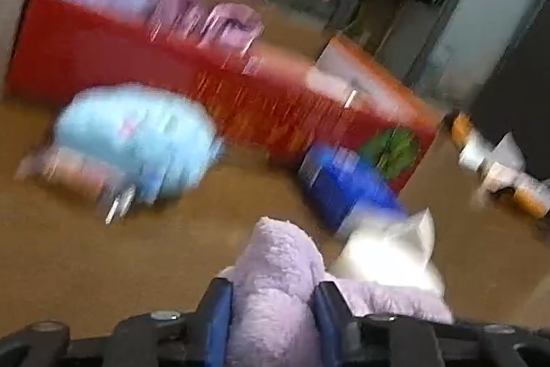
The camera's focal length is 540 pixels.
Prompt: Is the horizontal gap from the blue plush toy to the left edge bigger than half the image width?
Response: No.

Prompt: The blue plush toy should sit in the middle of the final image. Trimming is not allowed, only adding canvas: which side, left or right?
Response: Left.

